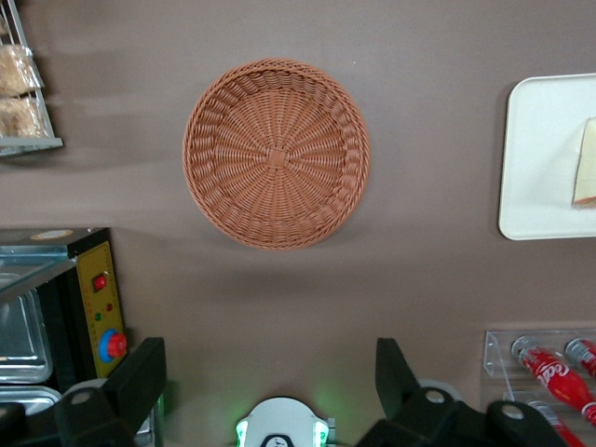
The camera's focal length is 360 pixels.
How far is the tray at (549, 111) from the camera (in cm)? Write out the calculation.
Real span ~ 26.7 cm
Edge pixels: (547, 76), (547, 237)
Apparent span = 237 - 76 = 161 px
Depth = focal length * real span / apparent span = 360 * 26.7 / 161 = 59.7 cm
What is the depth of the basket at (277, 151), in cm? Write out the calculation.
Real span ~ 29.0 cm
Edge pixels: (276, 59), (276, 249)
Apparent span = 249 - 59 = 190 px
Depth = focal length * real span / apparent span = 360 * 29.0 / 190 = 54.9 cm
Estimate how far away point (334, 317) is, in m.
0.68
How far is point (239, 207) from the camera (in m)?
0.62
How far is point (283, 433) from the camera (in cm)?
64.4
